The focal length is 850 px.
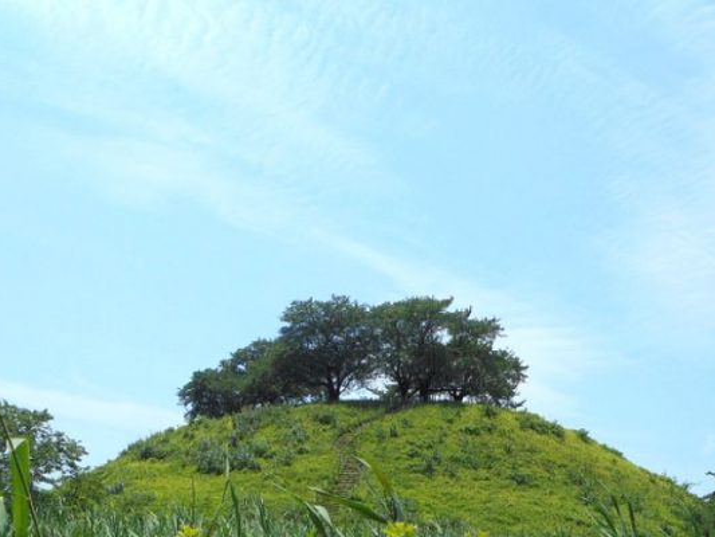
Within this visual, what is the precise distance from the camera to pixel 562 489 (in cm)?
4077

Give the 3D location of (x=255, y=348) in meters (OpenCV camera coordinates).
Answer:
(-8.57, 6.74, 71.49)

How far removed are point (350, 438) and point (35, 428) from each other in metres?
25.2

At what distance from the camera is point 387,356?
60.0 metres

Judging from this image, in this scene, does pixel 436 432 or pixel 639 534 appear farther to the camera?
pixel 436 432

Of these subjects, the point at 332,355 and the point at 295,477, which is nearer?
the point at 295,477

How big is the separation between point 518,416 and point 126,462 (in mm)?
23155

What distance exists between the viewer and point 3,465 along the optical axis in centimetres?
2260

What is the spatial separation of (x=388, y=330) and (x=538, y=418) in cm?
1327

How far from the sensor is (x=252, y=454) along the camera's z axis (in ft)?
148

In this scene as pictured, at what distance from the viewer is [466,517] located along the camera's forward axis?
35.6m

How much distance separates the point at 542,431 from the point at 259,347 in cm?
2909

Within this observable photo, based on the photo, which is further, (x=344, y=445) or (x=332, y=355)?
(x=332, y=355)

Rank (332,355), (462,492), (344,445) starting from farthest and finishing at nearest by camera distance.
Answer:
(332,355), (344,445), (462,492)

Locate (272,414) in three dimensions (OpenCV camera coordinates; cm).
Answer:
(-517, 893, 5204)

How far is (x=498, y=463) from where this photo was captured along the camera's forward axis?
4343 cm

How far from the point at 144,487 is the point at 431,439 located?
15265mm

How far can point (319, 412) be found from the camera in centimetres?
5181

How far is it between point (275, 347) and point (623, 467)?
86.4 ft

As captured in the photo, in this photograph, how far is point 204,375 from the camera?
69.7 meters

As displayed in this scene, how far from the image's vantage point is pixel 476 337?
59.7 m

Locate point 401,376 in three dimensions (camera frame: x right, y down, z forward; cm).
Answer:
(313, 764, 5980)

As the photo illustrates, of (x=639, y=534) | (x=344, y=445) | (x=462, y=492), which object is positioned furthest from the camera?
(x=344, y=445)
